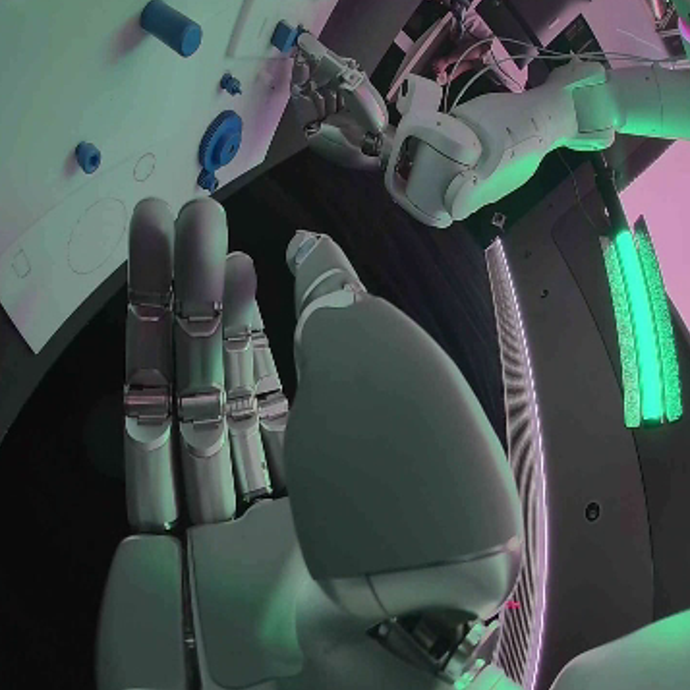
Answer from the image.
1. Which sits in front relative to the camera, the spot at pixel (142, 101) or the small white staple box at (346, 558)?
no small white staple box in view
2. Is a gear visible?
yep
